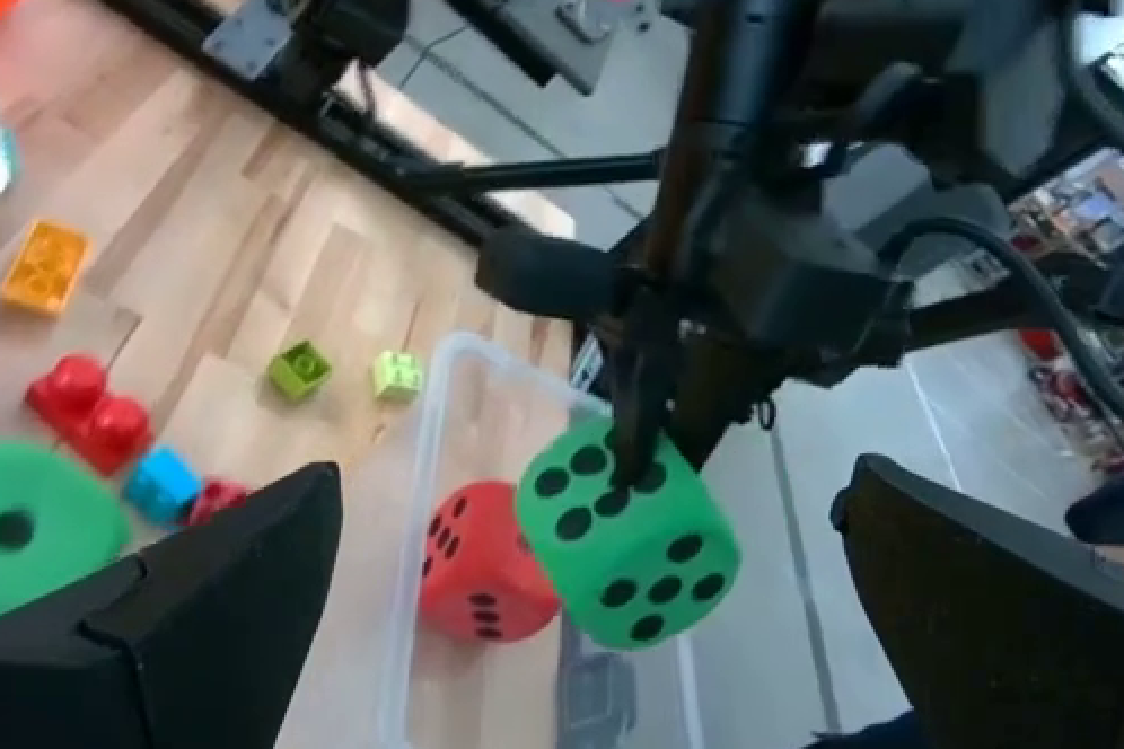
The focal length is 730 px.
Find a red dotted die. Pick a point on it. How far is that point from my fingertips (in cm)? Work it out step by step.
Where the fingertips would meet: pixel (591, 489), depth ≈ 11.0 cm
Red dotted die: pixel (481, 569), depth ≈ 44.3 cm
Forward = object depth − fingertip depth = 44.3 − 11.0 = 33.3 cm
Right of the fingertips ≈ -3.5 cm
Down from the fingertips ≈ 10.7 cm
Distance = √(forward² + right² + down²) = √(33.3² + (-3.5)² + 10.7²) = 35.2 cm
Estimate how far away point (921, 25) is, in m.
0.218
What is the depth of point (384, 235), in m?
0.684
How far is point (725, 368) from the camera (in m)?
0.306
